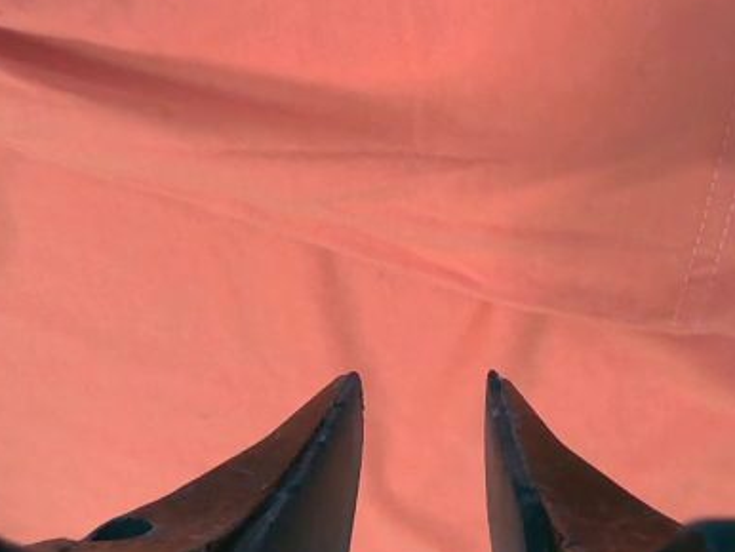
> If I wanted my jaws lined up with the orange cloth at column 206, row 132, how far would I slide sideways? Answer in mm. Digits only. Positive means right.
-65
> how far do the fingers have to go forward to get to the orange cloth
Answer in mm. Digits only.
93
